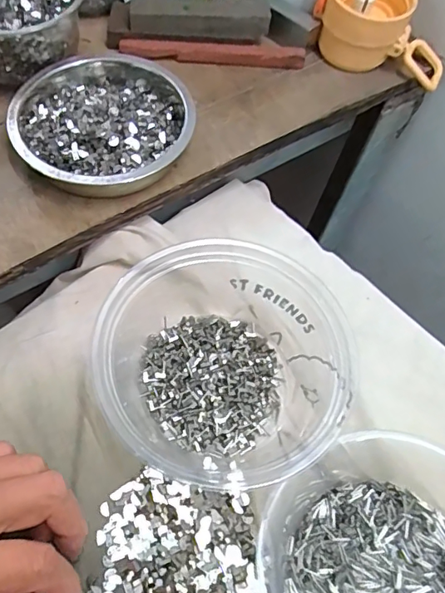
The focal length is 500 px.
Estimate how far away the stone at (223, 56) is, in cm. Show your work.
Edges: (119, 45), (306, 56)
True size ≈ 15.0 cm
Apparent size = sqrt((306 - 119)^2 + (56 - 45)^2) = 187 px
Distance from the camera = focal length * true size / apparent size = 500 * 15.0 / 187 = 40.1 cm
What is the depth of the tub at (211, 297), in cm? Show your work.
Edges: (89, 364), (354, 364)
True size ≈ 15.9 cm
Apparent size = 354 - 89 = 265 px
Distance from the camera = focal length * true size / apparent size = 500 * 15.9 / 265 = 30.0 cm
